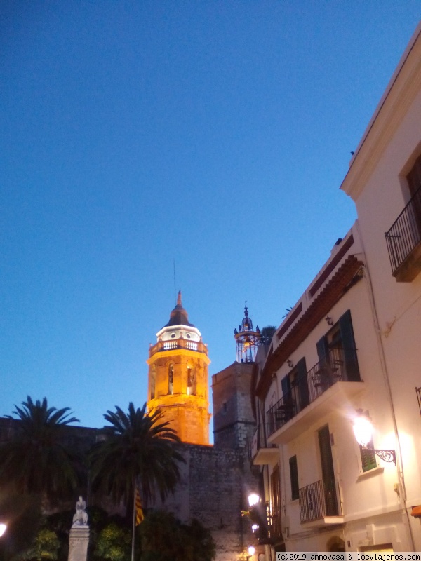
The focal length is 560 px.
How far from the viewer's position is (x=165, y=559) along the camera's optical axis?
26688 mm

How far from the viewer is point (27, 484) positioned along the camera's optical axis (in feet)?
92.5

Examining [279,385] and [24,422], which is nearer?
[279,385]

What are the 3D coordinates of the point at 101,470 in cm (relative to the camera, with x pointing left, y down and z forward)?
(590, 1030, 3005)

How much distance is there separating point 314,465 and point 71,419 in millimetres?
20639

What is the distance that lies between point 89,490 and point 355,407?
24.9 m

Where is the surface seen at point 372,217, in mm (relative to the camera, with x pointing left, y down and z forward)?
(-3485, -1363, 11930)

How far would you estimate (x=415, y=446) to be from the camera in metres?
9.56

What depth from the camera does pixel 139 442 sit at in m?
30.6

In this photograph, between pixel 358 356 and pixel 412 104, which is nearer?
pixel 412 104

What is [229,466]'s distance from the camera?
129 ft

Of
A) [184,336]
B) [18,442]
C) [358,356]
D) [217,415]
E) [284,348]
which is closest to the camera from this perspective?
[358,356]

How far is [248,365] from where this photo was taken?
4500cm

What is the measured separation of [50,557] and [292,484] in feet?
54.0

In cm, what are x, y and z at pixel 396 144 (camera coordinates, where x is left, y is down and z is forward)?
(-364, -267, 1086)

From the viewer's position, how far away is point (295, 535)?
15172mm

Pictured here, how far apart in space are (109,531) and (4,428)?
981 cm

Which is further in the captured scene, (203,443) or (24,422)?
(203,443)

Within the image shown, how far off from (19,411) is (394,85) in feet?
86.9

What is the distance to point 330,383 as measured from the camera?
12695mm

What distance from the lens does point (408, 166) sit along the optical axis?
10.5 m

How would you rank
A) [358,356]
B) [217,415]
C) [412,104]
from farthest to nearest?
[217,415] → [358,356] → [412,104]

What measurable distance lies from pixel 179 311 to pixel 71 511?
103 ft
